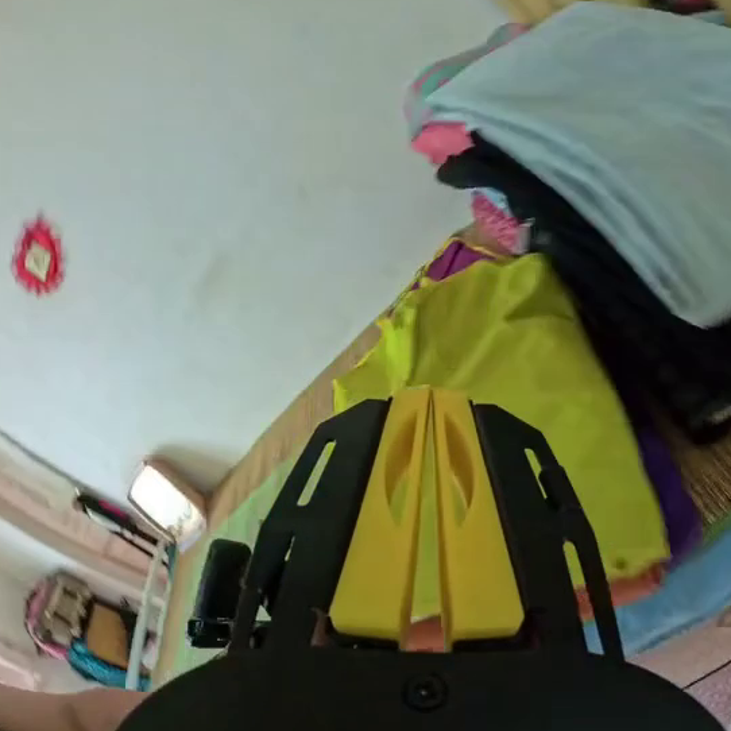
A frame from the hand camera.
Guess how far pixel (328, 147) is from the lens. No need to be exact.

89 cm

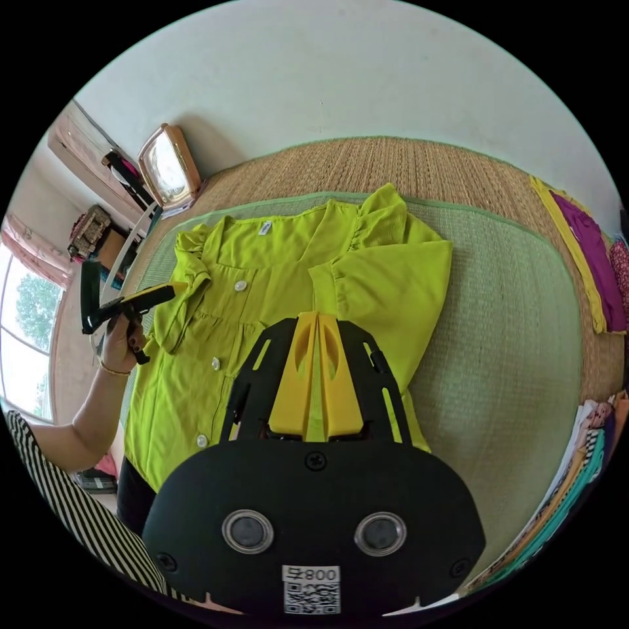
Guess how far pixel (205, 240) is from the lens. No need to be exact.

37 cm

